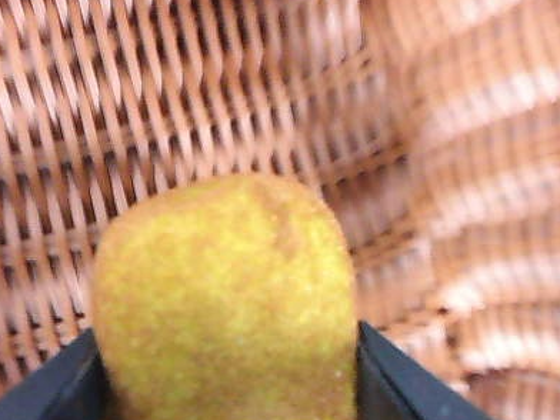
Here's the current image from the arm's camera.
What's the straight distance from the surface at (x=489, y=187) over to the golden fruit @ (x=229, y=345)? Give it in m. About 0.075 m
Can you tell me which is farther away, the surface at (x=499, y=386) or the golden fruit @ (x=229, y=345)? The surface at (x=499, y=386)
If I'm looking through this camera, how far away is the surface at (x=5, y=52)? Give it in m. About 0.156 m
